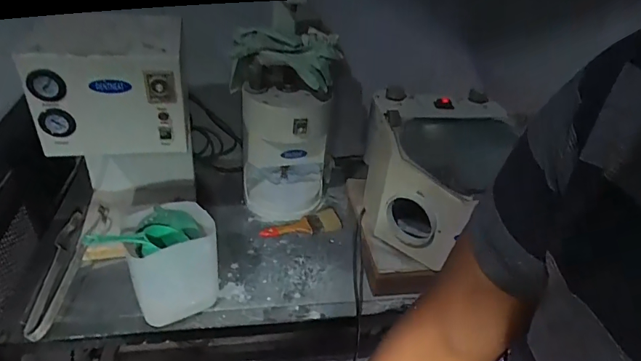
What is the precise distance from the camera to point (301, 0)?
82.1cm

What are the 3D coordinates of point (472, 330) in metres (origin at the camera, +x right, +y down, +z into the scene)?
(0.137, 0.135, 0.382)

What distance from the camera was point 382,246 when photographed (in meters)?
0.912

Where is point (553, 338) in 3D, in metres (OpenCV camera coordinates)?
(0.142, 0.096, 0.259)

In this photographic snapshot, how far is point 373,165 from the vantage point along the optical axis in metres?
0.960

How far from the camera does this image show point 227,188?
3.640ft

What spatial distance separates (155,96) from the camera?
2.354 feet

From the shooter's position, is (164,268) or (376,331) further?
(376,331)

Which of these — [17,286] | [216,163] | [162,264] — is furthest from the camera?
[216,163]

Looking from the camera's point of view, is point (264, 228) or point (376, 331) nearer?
point (376, 331)

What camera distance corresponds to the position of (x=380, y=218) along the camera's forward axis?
88.5 cm

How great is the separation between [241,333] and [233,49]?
613 mm

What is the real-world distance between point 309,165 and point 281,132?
160 millimetres

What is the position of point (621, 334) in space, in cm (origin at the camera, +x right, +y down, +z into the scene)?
(15.5, 7.9, 21.9)

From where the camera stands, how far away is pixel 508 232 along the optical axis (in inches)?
12.76

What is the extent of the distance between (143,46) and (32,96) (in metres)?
0.186

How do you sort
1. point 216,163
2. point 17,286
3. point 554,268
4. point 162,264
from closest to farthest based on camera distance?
point 554,268 → point 162,264 → point 17,286 → point 216,163

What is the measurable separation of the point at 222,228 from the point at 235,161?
29.0 cm

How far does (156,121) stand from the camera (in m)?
0.744

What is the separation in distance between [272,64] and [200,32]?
0.233 meters

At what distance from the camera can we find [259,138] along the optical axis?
95.1cm

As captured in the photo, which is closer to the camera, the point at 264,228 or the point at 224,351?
the point at 264,228

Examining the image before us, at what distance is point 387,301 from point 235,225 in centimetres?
38.5
